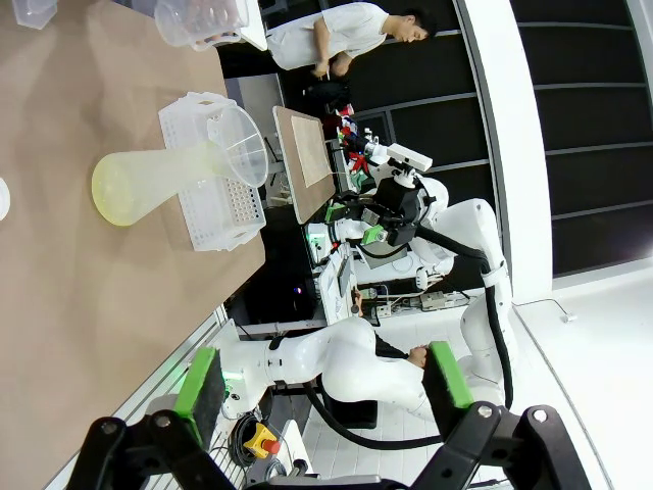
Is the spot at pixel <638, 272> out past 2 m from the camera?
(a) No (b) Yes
b
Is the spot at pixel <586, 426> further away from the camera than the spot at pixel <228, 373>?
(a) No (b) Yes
b
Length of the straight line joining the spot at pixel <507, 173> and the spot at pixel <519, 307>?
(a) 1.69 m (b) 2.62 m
a
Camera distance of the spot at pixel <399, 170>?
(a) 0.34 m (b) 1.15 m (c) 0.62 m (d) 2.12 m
c
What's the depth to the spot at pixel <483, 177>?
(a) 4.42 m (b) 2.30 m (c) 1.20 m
a
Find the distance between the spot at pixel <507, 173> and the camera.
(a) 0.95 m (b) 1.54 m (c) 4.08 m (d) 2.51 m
c
